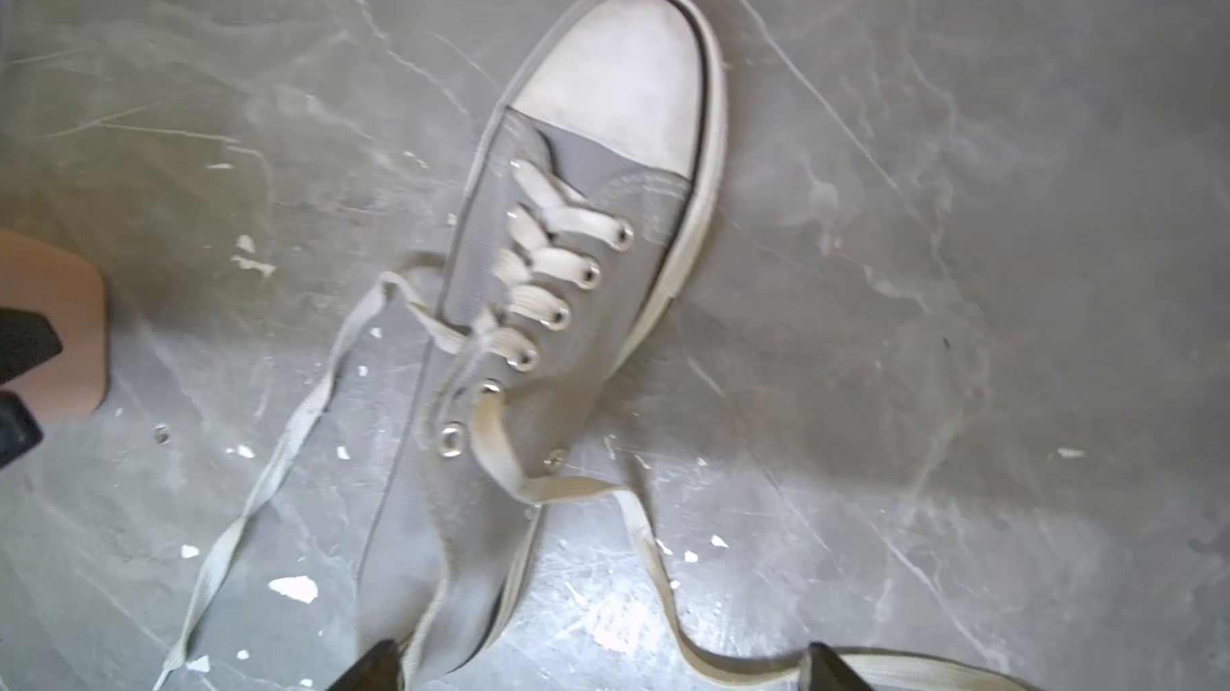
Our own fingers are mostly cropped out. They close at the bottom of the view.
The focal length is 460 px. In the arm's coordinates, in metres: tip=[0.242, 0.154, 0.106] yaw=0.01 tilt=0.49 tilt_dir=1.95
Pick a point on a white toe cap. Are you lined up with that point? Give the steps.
White toe cap: pixel (612, 85)
Spot straight below the gripper: (639, 532)
Offset right in the image ≈ -0.007 m
Offset up in the image ≈ 0.147 m
Image right, in the arm's axes = (cos(yaw), sin(yaw)) = (cos(0.01), sin(0.01)) = (1.000, 0.010)
Image up, in the arm's axes = (-sin(yaw), cos(yaw)) = (-0.010, 1.000)
Move = offset right × image right + offset up × image up = -0.007 × (1.000, 0.010) + 0.147 × (-0.010, 1.000) = (-0.008, 0.147) m
Goal = tip + move = (0.242, 0.154) + (-0.008, 0.147) = (0.234, 0.301) m
Distance to move = √((-0.008)² + 0.147²) = 0.147 m
Lined up (within 0.02 m)? 0.147 ≥ 0.02, so no
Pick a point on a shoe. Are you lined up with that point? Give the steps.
Shoe: pixel (599, 161)
Spot straight below the gripper: (639, 532)
Offset right in the image ≈ -0.011 m
Offset up in the image ≈ 0.124 m
Image right, in the arm's axes = (cos(yaw), sin(yaw)) = (cos(0.01), sin(0.01)) = (1.000, 0.010)
Image up, in the arm's axes = (-sin(yaw), cos(yaw)) = (-0.010, 1.000)
Move = offset right × image right + offset up × image up = -0.011 × (1.000, 0.010) + 0.124 × (-0.010, 1.000) = (-0.012, 0.124) m
Goal = tip + move = (0.242, 0.154) + (-0.012, 0.124) = (0.230, 0.278) m
Distance to move = √((-0.012)² + 0.124²) = 0.125 m
Lined up (within 0.02 m)? 0.125 ≥ 0.02, so no
